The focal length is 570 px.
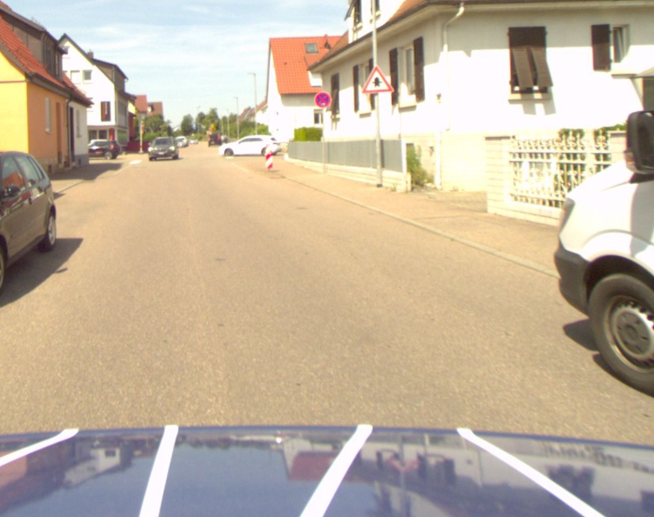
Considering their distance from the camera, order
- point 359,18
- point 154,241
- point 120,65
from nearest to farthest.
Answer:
1. point 154,241
2. point 359,18
3. point 120,65

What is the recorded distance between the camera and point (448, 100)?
14.9 m

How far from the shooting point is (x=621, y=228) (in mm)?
3953

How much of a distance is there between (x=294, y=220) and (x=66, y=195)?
8.57 metres

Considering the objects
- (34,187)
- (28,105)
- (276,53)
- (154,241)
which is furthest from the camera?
(276,53)

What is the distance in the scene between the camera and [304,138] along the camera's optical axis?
1063 inches

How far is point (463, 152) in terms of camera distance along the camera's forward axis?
15249 millimetres

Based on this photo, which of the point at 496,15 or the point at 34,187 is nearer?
the point at 34,187

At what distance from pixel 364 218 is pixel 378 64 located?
8.91 m

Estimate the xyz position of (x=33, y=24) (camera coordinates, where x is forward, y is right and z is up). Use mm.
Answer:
(20774, -12183, 9613)

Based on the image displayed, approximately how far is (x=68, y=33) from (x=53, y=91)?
35031mm

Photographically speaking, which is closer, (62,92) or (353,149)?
(353,149)

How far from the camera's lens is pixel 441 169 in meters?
15.3

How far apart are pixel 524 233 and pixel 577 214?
230 inches

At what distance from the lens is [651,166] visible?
3606 millimetres

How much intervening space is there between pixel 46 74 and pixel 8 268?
18.9m

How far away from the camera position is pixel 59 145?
23245mm

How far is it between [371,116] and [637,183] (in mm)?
17050

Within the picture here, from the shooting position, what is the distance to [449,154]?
15209mm

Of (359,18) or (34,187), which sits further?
(359,18)

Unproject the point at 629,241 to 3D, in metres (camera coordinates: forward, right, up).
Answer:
(3.94, 1.66, 0.15)

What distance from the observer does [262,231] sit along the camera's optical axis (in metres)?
9.98

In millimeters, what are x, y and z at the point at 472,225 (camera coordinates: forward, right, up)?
(10810, 2311, 629)
